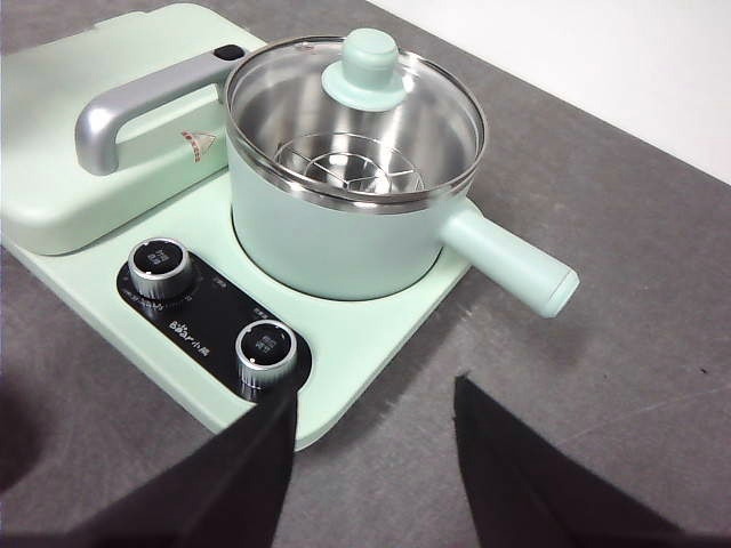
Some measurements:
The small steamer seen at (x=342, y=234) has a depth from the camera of 28.3 cm.
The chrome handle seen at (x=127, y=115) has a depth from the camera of 30.6 cm.
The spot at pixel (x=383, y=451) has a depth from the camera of 33.2 cm.
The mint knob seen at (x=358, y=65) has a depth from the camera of 28.2 cm.
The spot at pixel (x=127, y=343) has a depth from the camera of 28.9 cm.
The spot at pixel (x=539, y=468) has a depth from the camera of 8.1 cm.
